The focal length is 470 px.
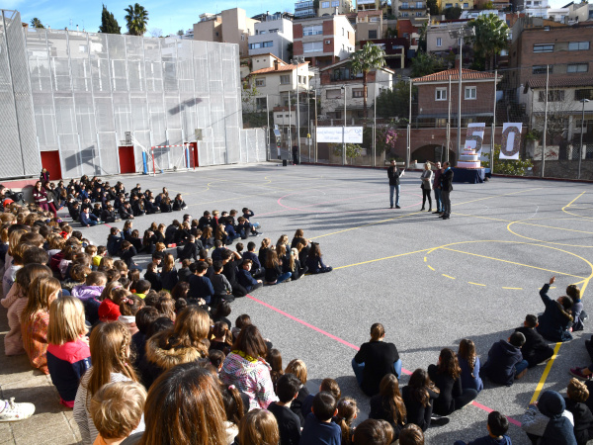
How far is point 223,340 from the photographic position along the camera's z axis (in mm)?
6467

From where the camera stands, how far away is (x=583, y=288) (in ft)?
34.1

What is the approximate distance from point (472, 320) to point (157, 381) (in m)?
7.74

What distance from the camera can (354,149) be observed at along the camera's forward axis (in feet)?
137

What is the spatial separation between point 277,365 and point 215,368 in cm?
88

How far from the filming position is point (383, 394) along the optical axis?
5.29 meters

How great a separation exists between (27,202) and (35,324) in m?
19.4

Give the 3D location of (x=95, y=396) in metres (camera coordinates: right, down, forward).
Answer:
(-1.36, 1.18, 3.23)

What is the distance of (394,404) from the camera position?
5193mm

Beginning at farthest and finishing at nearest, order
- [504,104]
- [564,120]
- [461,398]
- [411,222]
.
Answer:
[504,104] → [564,120] → [411,222] → [461,398]

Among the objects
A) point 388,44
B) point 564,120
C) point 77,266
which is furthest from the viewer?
point 388,44

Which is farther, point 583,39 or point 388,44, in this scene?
point 388,44

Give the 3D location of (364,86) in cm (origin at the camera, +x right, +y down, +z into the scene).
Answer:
(753, -1509, 5238)

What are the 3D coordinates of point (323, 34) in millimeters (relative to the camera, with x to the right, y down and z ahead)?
(4268, -29470, 73938)

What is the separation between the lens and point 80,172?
3830cm

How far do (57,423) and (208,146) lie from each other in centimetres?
4089

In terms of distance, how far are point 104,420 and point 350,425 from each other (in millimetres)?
2864

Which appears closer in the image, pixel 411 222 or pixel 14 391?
pixel 14 391

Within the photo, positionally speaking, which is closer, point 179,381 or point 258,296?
point 179,381

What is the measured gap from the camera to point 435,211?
19328 millimetres

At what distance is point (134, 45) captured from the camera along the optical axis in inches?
1566

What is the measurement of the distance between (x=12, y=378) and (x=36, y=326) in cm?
99

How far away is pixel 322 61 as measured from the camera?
76001 mm
